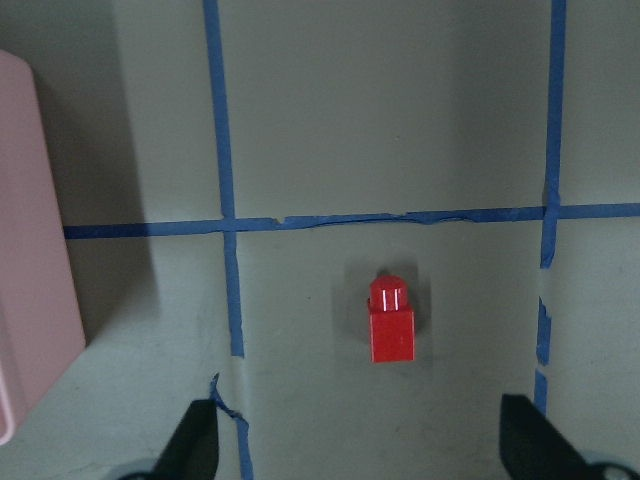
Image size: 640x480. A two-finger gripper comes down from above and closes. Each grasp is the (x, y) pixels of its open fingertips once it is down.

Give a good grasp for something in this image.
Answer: [[352, 313], [423, 310]]

